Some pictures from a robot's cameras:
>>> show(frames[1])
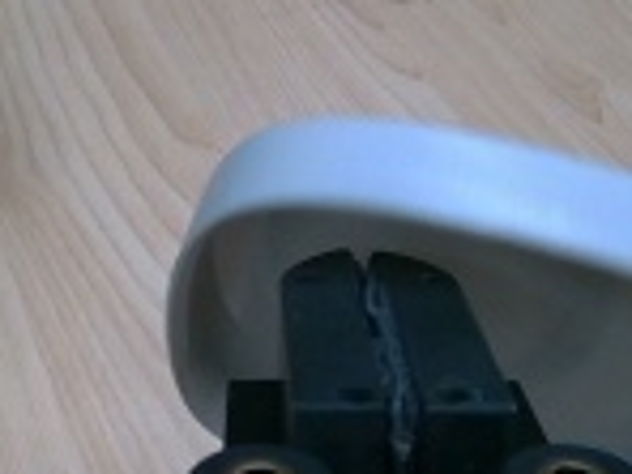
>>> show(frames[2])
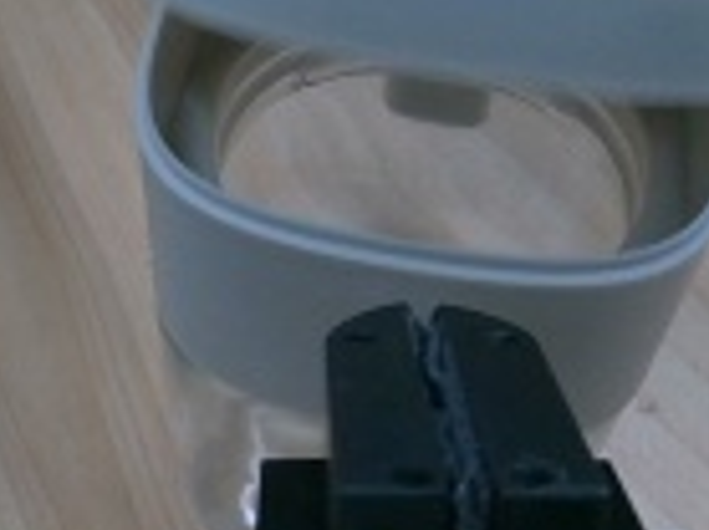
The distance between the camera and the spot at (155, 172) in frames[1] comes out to 33.3 cm.
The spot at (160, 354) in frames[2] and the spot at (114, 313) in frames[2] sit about 1.5 cm from each other.
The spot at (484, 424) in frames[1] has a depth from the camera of 7.7 cm.
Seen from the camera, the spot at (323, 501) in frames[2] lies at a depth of 9.1 cm.
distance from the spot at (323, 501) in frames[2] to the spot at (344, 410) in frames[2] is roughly 0.8 cm
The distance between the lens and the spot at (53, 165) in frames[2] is 26.5 cm.
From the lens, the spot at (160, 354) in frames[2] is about 23.6 cm away.
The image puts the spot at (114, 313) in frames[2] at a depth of 24.1 cm.
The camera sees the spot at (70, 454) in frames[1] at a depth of 26.0 cm.
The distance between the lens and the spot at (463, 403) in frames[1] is 7.9 cm.
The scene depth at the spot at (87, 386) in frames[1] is 27.5 cm.
